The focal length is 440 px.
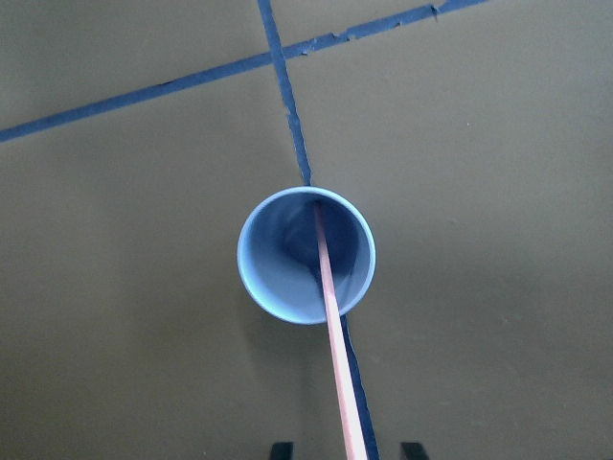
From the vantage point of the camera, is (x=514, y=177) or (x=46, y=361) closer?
(x=514, y=177)

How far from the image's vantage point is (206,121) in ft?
1.216

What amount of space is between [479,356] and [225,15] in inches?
13.81

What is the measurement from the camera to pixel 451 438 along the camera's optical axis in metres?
0.383

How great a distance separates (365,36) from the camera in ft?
1.149

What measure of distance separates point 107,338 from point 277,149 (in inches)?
9.09

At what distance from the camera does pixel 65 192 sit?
39.0 cm

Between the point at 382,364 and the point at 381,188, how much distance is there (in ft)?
0.496

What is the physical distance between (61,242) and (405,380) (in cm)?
32.7

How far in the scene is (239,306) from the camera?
387mm

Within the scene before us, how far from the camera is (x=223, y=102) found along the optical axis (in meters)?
0.367

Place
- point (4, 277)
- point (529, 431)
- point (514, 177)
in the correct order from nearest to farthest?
point (514, 177), point (529, 431), point (4, 277)

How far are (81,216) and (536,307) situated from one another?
0.396m

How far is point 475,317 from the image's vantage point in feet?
1.208

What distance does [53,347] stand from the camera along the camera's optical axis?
40.9 centimetres

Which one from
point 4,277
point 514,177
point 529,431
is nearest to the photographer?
point 514,177

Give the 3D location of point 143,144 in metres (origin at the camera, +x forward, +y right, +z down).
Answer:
(0.378, -0.140, -0.072)

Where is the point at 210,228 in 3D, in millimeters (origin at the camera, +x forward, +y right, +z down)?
(381, -84, 0)

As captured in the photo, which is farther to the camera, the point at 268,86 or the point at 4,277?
the point at 4,277

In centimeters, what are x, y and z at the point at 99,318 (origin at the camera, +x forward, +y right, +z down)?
(40.2, -18.9, 8.2)

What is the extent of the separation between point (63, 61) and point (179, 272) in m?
0.205

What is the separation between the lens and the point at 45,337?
409mm

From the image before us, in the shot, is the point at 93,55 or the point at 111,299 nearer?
the point at 93,55
